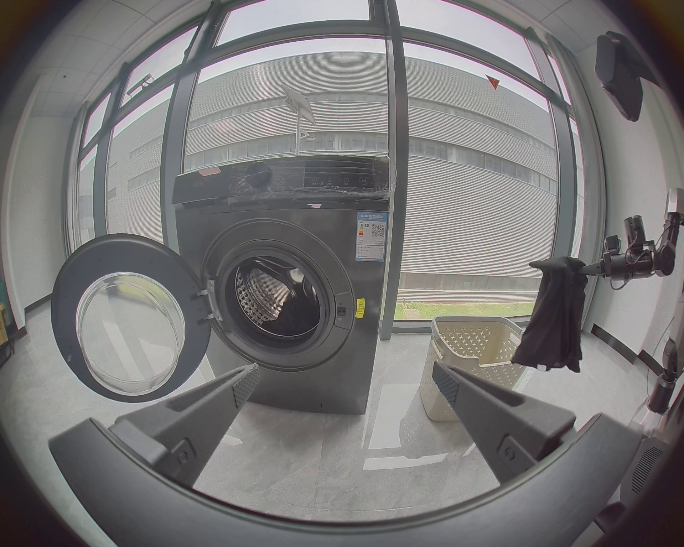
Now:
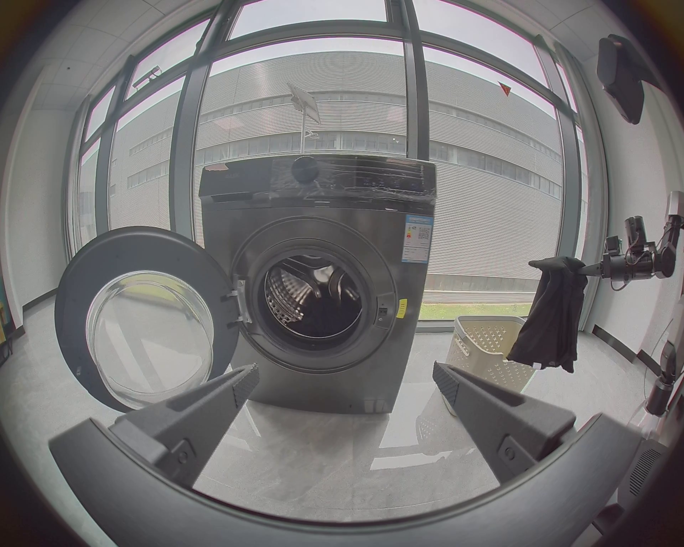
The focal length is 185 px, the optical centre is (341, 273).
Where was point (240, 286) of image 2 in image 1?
[210, 286]
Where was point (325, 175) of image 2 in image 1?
[276, 178]
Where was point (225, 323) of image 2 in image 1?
[195, 320]
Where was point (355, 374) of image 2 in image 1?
[321, 373]
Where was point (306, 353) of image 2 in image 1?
[273, 351]
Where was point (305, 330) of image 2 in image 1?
[276, 328]
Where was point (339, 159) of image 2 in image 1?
[290, 161]
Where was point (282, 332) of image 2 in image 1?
[251, 330]
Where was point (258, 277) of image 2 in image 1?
[224, 277]
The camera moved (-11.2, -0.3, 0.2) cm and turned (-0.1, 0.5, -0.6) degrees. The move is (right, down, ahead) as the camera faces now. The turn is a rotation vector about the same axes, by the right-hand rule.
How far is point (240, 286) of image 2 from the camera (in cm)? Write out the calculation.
In image 1: (210, 286)
Lens distortion: too large to triangulate
Depth ≈ 47.1 cm
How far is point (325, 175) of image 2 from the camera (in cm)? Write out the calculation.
In image 1: (276, 178)
Lens distortion: too large to triangulate
Depth ≈ 37.4 cm
